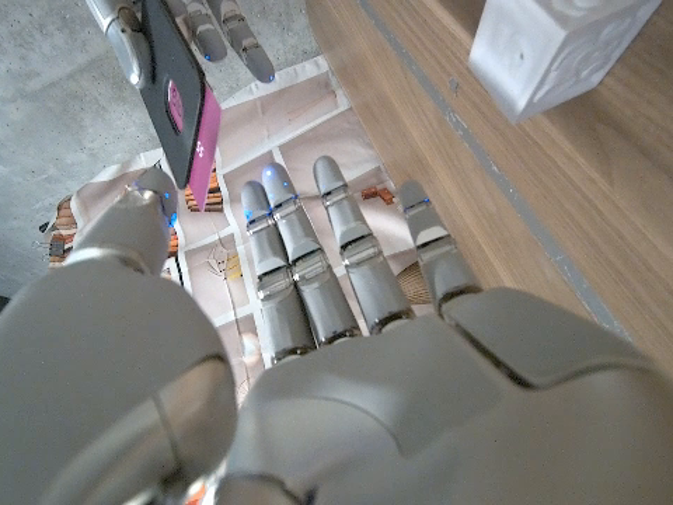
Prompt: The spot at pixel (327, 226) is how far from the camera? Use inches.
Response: I'd say 25.3 in.

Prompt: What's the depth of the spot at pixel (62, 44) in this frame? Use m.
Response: It's 0.644 m away.

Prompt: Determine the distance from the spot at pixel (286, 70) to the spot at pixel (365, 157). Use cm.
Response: approx 35.1 cm

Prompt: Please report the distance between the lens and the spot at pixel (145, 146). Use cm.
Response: Looks like 91.7 cm.

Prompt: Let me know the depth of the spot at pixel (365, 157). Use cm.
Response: The camera is 70.1 cm from the spot at pixel (365, 157).

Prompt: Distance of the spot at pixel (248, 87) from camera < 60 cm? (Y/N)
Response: N

